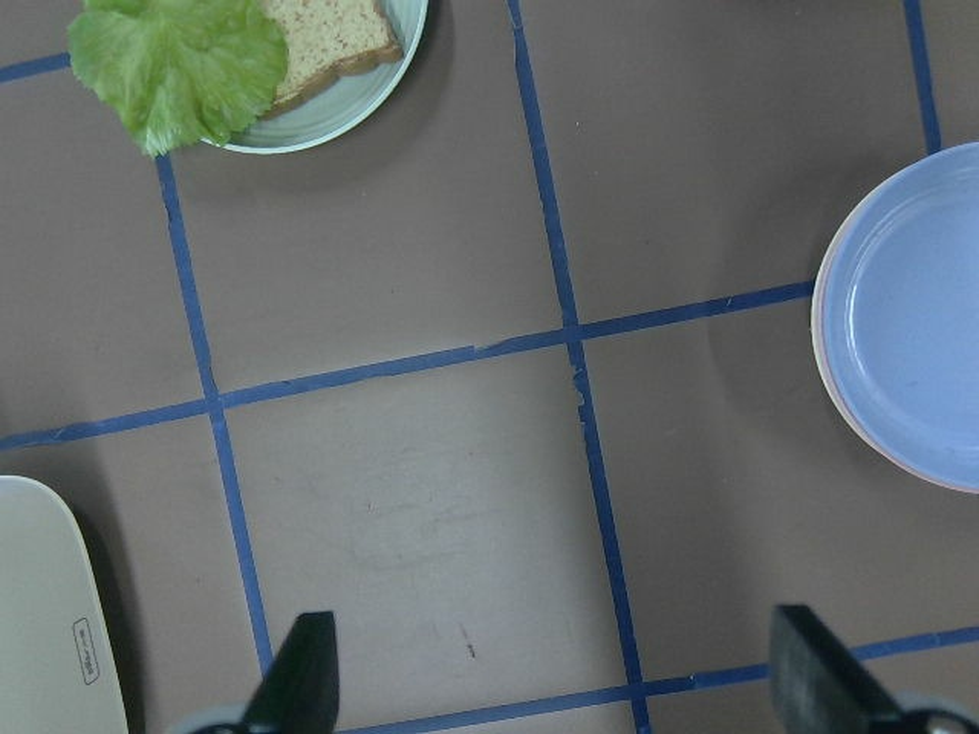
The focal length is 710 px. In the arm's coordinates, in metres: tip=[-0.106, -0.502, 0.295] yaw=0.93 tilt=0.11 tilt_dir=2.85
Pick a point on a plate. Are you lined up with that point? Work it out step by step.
Plate: at (895, 302)
Spot straight below the gripper: (535, 454)
Gap right in the image ≈ 0.224 m
Gap up in the image ≈ 0.092 m
Image right, in the arm's axes = (cos(yaw), sin(yaw)) = (cos(0.93), sin(0.93)) = (0.598, 0.802)
Image up, in the arm's axes = (-sin(yaw), cos(yaw)) = (-0.802, 0.598)
Move = gap right × image right + gap up × image up = 0.224 × (0.598, 0.802) + 0.092 × (-0.802, 0.598) = (0.060, 0.235) m
Target = tip + move = (-0.106, -0.502) + (0.060, 0.235) = (-0.046, -0.267) m
Distance to move = √(0.060² + 0.235²) = 0.243 m
Lined up (within 0.02 m)? 0.243 ≥ 0.02, so no
